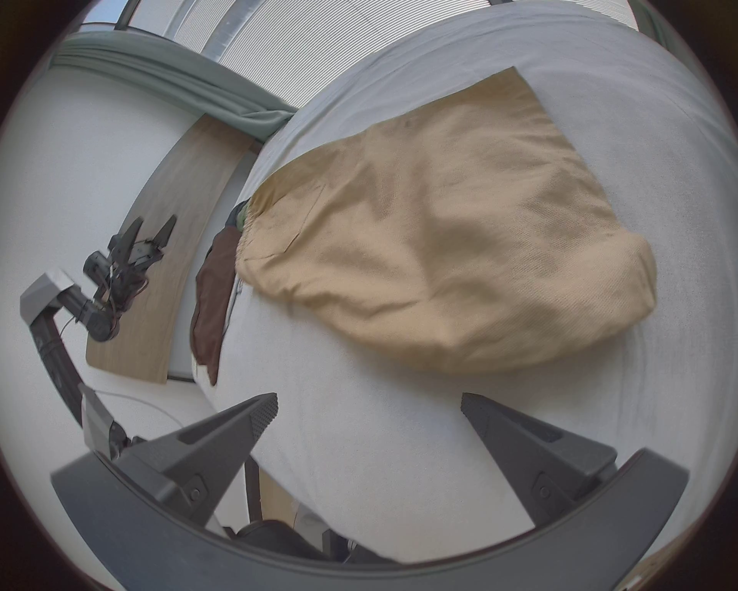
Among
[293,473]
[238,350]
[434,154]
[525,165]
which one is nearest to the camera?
[525,165]

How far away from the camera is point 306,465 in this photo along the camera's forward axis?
6.17 inches

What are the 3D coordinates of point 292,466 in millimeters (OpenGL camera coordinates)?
(-83, -187, -169)

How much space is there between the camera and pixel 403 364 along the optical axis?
0.129 metres

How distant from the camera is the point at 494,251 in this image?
7.8 cm

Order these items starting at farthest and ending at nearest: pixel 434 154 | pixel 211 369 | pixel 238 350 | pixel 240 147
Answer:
pixel 240 147, pixel 211 369, pixel 238 350, pixel 434 154

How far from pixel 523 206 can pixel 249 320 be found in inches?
15.14

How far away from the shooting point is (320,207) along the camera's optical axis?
0.208m

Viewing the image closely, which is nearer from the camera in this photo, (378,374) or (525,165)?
(525,165)

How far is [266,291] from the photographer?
22.9cm

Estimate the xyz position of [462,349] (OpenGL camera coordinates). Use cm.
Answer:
(4.2, -2.4, -8.1)

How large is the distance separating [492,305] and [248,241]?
0.359 meters

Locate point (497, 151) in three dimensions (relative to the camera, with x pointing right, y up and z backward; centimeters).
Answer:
(8.9, 9.9, -10.4)

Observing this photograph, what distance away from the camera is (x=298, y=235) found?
0.700 feet

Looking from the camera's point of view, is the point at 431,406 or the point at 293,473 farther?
the point at 293,473

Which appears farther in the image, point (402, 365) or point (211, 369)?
point (211, 369)

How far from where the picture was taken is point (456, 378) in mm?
106

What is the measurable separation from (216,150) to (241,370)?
4.205ft

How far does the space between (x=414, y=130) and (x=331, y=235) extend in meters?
0.146

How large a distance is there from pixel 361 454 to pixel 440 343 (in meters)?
0.114

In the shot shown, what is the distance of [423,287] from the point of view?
0.115 m

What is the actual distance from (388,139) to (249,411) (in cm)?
26.0

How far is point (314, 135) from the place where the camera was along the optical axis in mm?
405
